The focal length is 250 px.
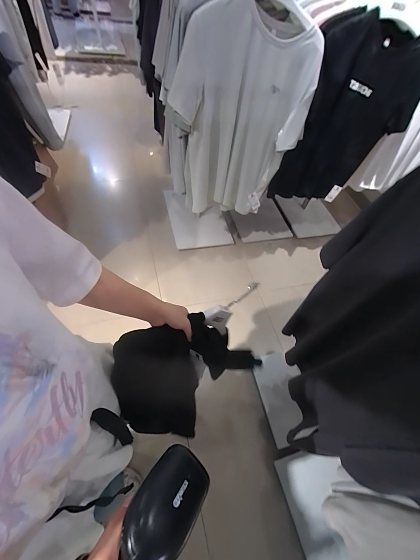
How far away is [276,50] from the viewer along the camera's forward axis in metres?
0.74

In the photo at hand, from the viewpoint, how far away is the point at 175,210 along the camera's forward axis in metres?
1.88

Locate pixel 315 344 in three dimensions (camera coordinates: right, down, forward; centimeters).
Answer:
(28.5, 17.3, 68.2)

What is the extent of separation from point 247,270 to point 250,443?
96.8 cm

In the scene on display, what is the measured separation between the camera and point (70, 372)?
0.847ft

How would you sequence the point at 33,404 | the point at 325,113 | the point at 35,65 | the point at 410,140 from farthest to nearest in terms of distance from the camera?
the point at 35,65
the point at 410,140
the point at 325,113
the point at 33,404

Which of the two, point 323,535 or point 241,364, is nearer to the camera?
point 241,364

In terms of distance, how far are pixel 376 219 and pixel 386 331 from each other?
0.22 meters

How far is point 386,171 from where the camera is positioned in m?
1.16

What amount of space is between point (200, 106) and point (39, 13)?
6.340ft

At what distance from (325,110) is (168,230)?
1180mm

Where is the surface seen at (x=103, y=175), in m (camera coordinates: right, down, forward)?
(-0.959, -0.946, 2.298)

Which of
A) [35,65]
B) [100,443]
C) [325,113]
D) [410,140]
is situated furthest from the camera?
[35,65]

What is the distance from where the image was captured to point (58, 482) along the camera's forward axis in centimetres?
27.1

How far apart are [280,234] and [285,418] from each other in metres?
1.19

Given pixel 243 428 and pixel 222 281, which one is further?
pixel 222 281

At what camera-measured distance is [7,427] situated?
19.9 cm

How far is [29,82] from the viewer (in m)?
1.11

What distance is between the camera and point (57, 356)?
237 mm

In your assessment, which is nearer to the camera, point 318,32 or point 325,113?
point 318,32

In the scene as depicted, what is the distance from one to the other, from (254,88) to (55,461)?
40.94 inches

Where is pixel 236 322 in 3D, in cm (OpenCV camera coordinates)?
(15.2, 24.7, 145.8)

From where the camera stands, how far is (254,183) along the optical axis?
3.813 feet
